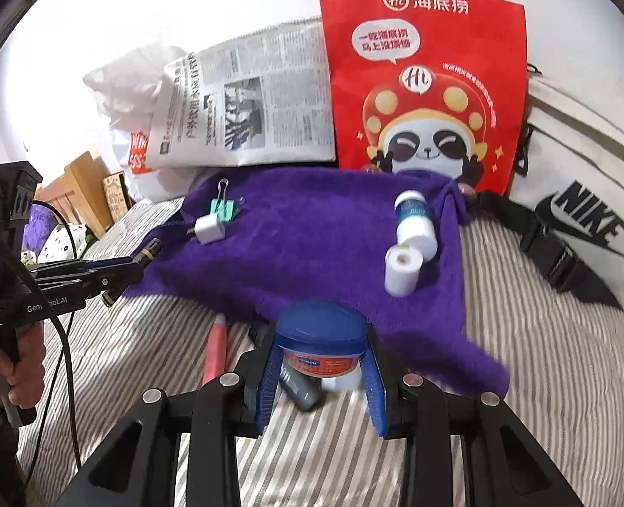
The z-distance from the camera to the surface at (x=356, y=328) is 0.095 m.
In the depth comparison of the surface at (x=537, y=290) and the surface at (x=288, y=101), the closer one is the surface at (x=537, y=290).
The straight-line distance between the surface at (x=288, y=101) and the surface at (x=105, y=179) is 0.777 m.
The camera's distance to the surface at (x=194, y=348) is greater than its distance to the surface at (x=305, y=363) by 0.102 m.
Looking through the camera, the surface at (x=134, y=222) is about 0.403 m away.
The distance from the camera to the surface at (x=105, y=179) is 0.667 m.
